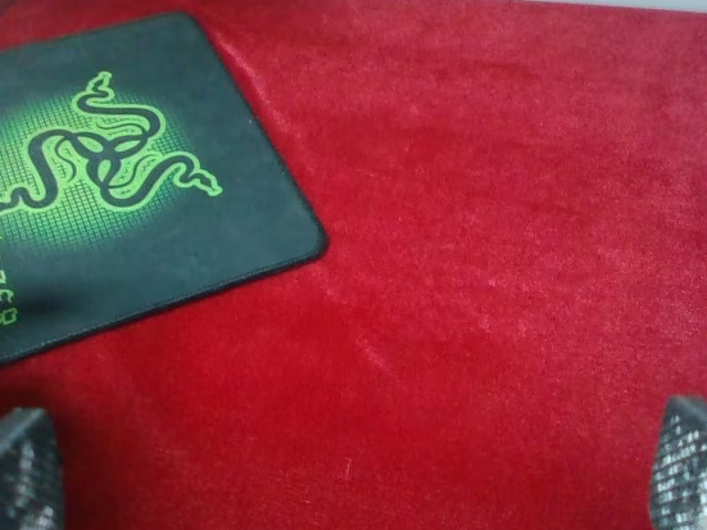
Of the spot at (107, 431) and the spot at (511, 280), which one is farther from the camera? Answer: spot at (511, 280)
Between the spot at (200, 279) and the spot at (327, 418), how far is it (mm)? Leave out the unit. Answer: 115
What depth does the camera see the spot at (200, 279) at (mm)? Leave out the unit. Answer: 453
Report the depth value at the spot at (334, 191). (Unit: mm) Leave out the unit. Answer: 504
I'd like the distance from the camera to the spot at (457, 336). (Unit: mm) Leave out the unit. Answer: 438
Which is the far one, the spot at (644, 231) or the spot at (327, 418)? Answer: spot at (644, 231)
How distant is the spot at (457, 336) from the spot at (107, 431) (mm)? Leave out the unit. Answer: 192
